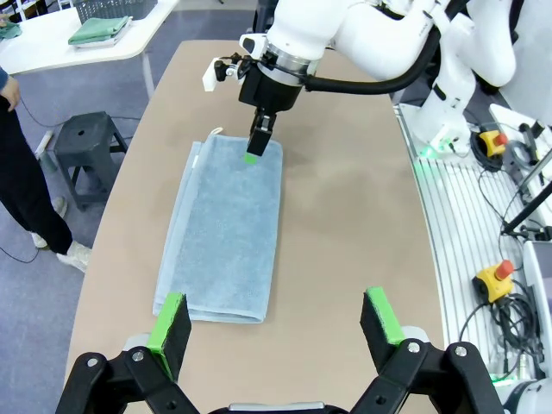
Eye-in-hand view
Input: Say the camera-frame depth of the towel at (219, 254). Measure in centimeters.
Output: 48.7
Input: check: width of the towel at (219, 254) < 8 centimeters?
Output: No.
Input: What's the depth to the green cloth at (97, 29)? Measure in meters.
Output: 0.795
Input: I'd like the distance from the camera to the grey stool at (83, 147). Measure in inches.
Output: 46.7
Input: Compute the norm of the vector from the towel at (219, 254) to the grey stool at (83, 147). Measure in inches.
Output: 43.1
